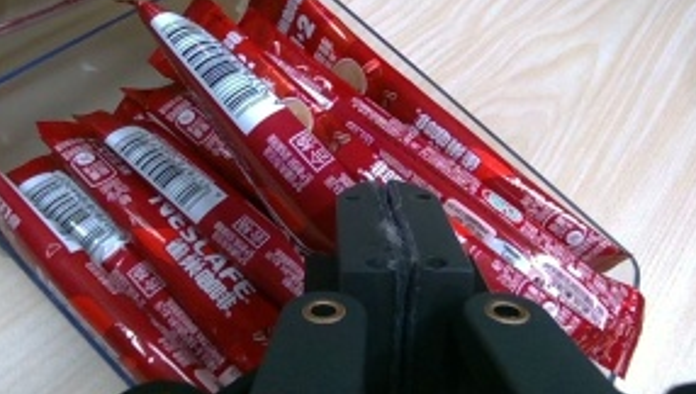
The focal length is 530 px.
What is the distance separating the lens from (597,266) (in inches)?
6.27

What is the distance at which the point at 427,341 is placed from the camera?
0.267 feet

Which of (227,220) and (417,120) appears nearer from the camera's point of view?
(227,220)

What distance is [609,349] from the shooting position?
0.456 feet

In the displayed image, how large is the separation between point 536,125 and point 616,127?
1.81 inches

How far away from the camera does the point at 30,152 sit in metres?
0.150

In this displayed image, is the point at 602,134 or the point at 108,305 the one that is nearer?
the point at 108,305

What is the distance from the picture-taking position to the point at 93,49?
5.68 inches

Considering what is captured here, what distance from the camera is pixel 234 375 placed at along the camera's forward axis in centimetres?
13.1

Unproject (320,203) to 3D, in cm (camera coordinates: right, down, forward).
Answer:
(-0.6, 0.1, 10.9)

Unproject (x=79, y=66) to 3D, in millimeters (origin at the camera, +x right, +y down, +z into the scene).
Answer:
(-75, -36, 145)

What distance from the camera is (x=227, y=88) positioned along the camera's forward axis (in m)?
0.119

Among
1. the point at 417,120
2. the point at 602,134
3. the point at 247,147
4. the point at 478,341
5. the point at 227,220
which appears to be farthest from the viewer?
the point at 602,134

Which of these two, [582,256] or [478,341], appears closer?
[478,341]

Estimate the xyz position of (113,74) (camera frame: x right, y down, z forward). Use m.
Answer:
(-0.071, -0.037, 0.157)

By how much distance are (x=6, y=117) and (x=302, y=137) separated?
0.084 m

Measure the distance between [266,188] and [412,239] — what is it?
5.5 cm

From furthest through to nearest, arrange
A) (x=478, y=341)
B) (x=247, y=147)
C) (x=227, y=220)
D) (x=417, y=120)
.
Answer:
(x=417, y=120) > (x=227, y=220) > (x=247, y=147) > (x=478, y=341)

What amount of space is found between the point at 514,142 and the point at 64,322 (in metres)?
0.208

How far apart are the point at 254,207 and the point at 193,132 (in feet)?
0.102

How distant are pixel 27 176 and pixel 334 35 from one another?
101mm

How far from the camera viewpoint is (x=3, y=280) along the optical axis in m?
0.184

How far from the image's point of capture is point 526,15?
12.31 inches
